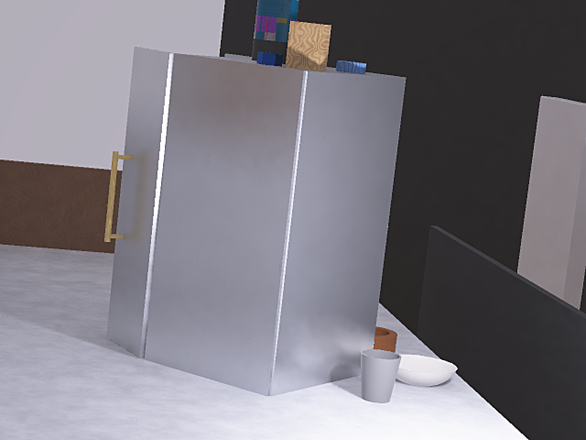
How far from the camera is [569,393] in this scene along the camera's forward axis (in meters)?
2.843

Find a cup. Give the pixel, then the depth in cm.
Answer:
(378, 374), 253.8 cm

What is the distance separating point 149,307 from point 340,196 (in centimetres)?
40.5

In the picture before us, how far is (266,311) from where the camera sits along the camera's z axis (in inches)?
98.61

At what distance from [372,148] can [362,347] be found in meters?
0.377

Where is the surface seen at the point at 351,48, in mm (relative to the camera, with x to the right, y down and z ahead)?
(293, -865, 7379)

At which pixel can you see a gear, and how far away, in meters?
[351, 67], 2.607 meters

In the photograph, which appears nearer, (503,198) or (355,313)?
(355,313)

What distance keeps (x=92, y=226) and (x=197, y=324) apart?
1206 millimetres

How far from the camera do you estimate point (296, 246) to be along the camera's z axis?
2.499 metres

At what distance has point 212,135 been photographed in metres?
2.557

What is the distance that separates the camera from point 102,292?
3.240 m

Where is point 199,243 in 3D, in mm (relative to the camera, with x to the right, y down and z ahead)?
(-166, 41, 2586)

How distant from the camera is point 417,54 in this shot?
701.6cm

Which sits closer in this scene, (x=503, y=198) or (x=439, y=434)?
(x=439, y=434)

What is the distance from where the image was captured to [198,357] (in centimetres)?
259.9

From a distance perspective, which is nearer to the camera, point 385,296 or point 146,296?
point 146,296

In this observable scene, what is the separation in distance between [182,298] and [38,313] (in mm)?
475

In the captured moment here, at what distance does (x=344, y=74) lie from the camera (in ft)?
8.302
